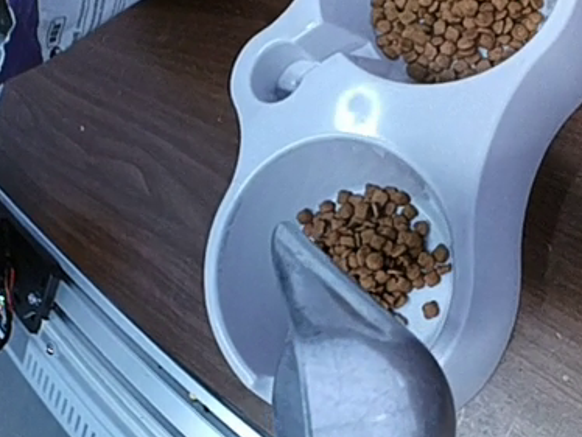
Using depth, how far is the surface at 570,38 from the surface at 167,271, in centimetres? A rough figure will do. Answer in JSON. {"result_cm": 28}
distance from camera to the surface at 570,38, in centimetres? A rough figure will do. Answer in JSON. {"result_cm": 19}
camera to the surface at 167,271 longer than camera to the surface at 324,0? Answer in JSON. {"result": true}
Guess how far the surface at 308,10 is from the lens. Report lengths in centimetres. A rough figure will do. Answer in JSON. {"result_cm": 26}
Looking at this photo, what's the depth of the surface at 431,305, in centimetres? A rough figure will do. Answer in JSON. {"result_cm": 25}
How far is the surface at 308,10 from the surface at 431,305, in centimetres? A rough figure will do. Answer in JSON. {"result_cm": 16}
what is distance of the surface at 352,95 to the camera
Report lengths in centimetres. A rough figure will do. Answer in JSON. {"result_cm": 23}
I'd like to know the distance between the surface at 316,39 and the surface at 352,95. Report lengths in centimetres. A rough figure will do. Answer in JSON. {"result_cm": 4}
